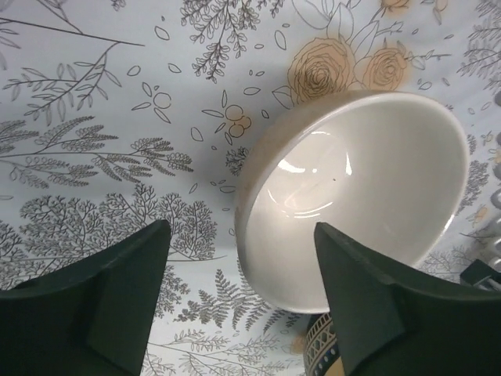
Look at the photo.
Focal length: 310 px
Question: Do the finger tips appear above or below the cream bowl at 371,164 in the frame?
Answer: below

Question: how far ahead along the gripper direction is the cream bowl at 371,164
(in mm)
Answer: 45

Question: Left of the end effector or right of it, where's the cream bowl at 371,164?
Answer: right

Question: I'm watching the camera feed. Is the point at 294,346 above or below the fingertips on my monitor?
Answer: below

